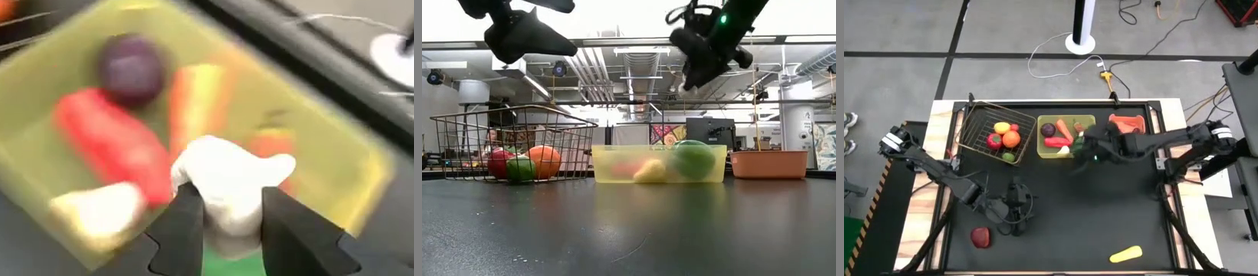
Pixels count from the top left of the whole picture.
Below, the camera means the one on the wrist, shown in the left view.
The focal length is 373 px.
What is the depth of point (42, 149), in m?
0.300
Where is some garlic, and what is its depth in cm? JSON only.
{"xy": [228, 181], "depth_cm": 10.4}
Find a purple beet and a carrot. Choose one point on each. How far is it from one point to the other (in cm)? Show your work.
Purple beet: pixel (130, 69), depth ≈ 29.0 cm
Carrot: pixel (196, 99), depth ≈ 30.3 cm
Gap across the image ≈ 5.6 cm
Depth gap = 30.3 - 29.0 = 1.3 cm
Total distance = √(gap across the image² + depth gap²) = √(5.6² + 1.3²) = 5.7 cm
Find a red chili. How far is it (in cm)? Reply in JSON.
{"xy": [111, 134], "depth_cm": 28.1}
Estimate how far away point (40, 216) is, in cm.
27.5
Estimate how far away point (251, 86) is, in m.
0.305
